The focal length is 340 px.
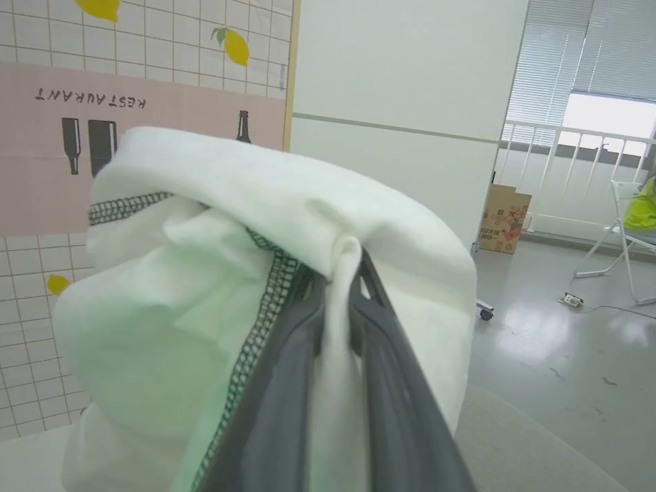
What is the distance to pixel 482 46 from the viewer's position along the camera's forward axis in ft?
4.063

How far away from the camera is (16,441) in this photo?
68.8 cm

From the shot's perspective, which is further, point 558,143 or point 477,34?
point 558,143

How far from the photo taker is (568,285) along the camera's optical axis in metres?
2.163

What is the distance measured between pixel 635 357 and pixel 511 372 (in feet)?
2.218

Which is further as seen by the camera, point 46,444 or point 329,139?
point 329,139

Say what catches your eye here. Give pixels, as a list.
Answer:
- garment (174,329)

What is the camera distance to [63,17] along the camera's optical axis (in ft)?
1.647

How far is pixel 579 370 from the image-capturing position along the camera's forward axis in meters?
1.394

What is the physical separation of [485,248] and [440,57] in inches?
74.23

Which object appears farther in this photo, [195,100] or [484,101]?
[484,101]

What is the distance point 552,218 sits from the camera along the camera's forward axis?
122.54 inches

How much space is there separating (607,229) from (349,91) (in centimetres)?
281.2

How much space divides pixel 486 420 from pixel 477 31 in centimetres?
129.1

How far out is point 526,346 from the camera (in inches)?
60.27

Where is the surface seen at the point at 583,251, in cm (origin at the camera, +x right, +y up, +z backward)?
(223.4, -5.0, -289.0)

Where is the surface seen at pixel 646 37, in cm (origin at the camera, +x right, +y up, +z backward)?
(251.7, 164.2, -246.0)

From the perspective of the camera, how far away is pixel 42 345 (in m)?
0.657
